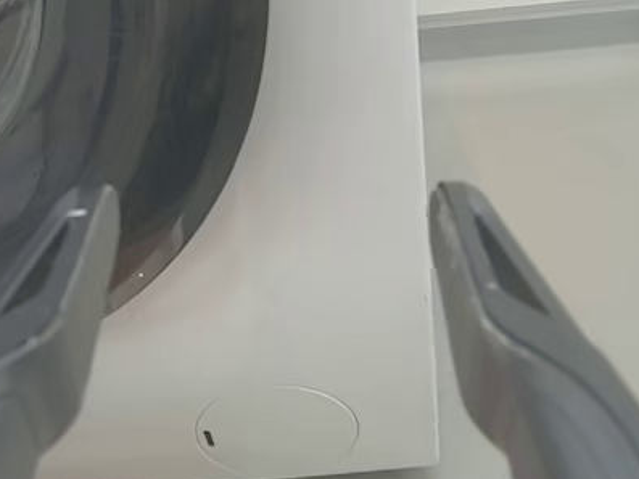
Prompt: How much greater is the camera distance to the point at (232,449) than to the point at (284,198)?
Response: 5.4in

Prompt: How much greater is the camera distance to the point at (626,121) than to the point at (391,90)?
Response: 21.5in

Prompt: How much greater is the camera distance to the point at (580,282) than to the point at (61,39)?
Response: 15.1in

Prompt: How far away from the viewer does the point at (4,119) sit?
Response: 15.0in

